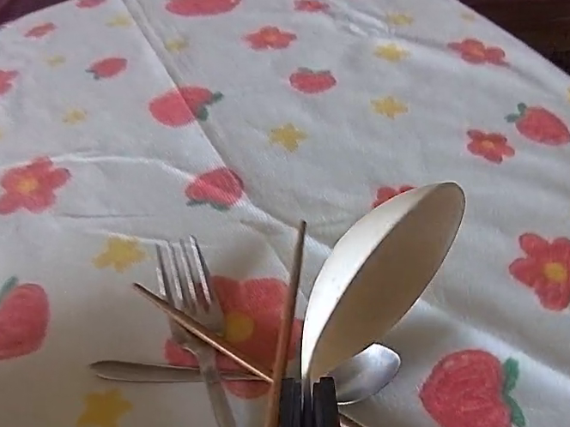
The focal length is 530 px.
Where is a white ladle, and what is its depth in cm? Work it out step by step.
Position in the image: (382, 276)
Endpoints: (301, 360), (453, 182)
Size in the image = √((453 − 301)² + (360 − 182)²) = 234 px
Actual size ≈ 6.1 cm
Distance = focal length × actual size ÷ size in the image = 530 × 6.1 ÷ 234 = 13.8 cm
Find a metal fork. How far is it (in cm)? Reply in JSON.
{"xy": [193, 306], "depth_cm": 26.3}
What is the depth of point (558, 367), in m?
0.243
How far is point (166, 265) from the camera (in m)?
0.278
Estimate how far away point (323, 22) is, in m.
0.457
